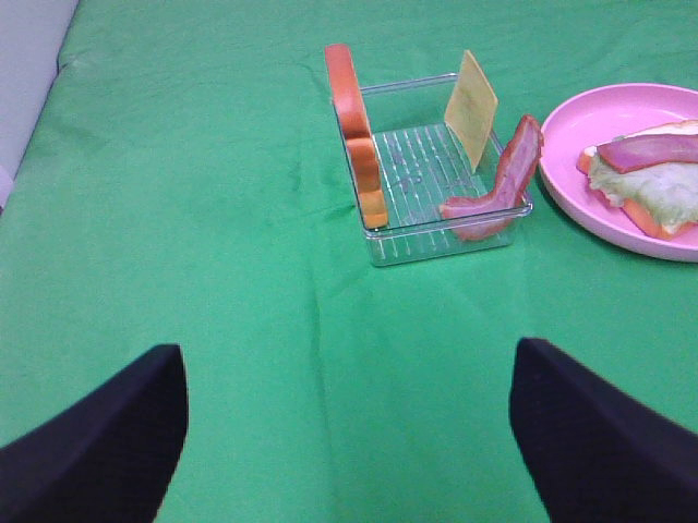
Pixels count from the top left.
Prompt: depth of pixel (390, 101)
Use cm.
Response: 54.7 centimetres

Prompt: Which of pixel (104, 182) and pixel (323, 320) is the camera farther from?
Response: pixel (104, 182)

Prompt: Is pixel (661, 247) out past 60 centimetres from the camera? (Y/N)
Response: N

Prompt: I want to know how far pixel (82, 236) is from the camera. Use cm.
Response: 49.4 centimetres

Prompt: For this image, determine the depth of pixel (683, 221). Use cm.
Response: 41.2 centimetres

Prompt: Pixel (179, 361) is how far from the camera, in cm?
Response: 11.6 centimetres

